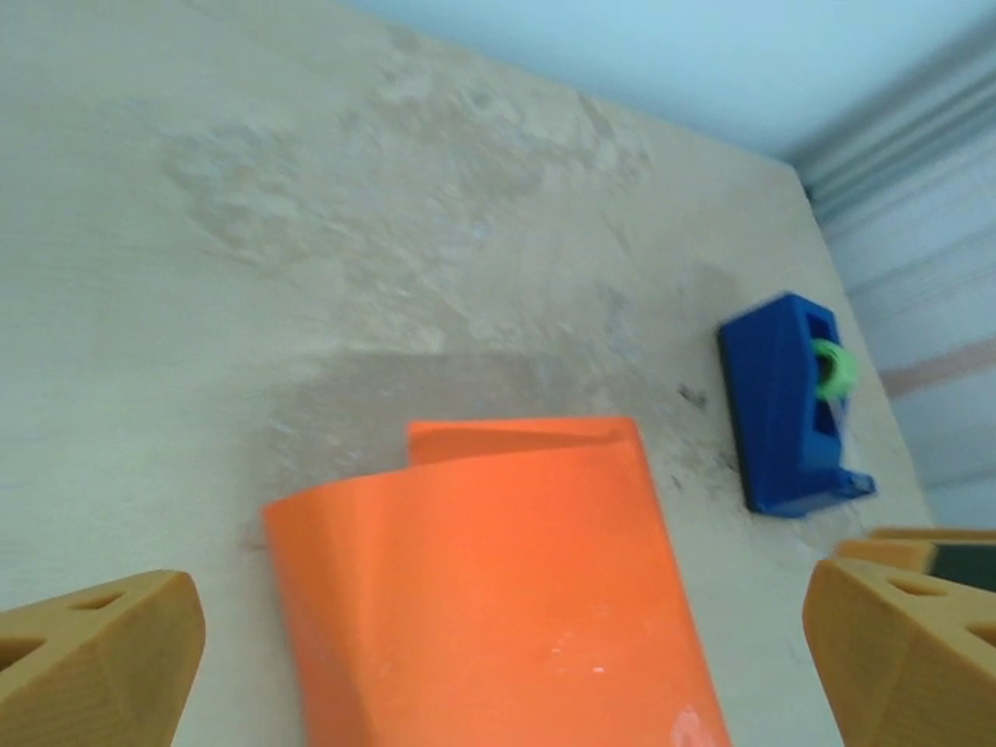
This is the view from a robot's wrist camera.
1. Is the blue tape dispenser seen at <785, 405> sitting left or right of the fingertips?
right
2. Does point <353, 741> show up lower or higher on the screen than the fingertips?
lower
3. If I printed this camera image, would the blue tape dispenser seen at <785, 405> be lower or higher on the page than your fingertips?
higher
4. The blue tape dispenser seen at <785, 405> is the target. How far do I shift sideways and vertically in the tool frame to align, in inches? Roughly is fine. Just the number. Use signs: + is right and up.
8, -5
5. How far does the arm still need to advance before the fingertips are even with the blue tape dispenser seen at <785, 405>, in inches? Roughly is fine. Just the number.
12
